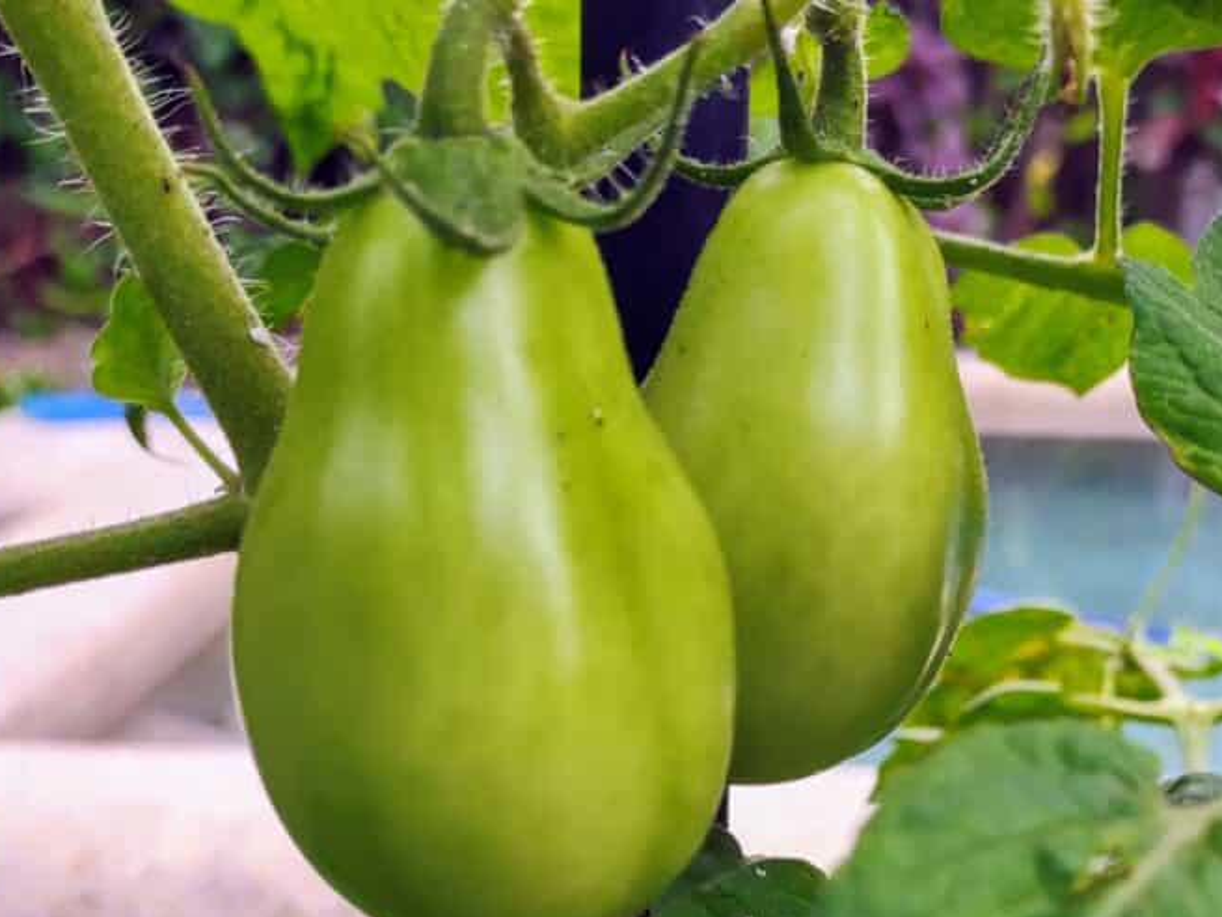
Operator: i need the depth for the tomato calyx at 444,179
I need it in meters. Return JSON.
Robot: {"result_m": 0.272}
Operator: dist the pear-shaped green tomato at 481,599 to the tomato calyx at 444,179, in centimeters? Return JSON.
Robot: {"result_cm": 4.0}
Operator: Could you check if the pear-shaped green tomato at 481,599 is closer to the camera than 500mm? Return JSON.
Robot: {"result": true}
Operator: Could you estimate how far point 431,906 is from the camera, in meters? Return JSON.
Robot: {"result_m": 0.277}
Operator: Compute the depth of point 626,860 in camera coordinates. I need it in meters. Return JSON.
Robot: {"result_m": 0.282}
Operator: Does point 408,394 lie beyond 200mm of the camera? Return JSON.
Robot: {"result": true}
